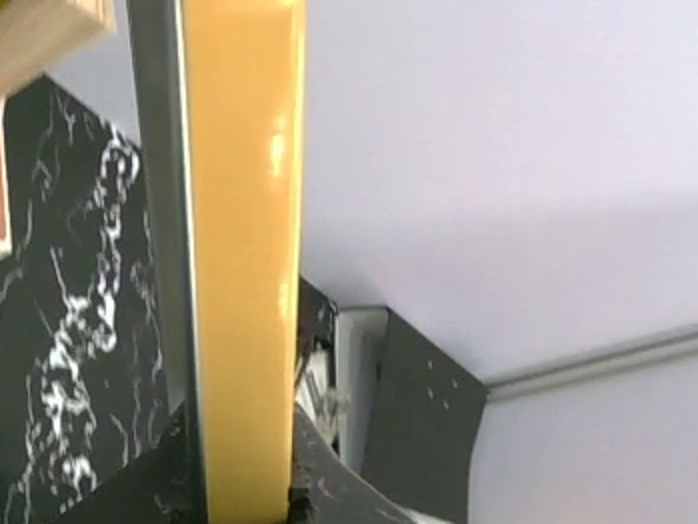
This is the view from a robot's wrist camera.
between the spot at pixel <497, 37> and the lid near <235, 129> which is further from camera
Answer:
the spot at pixel <497, 37>
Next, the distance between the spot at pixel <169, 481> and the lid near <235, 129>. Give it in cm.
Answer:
5.0 cm
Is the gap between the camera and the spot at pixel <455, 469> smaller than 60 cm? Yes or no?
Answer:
no
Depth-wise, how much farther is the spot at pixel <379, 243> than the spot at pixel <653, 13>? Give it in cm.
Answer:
23.5 cm
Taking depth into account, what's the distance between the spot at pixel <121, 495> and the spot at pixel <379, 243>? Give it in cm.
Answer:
76.3 cm
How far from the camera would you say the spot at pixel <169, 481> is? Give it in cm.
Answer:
9.5 cm
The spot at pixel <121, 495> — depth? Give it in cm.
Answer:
8.9 cm
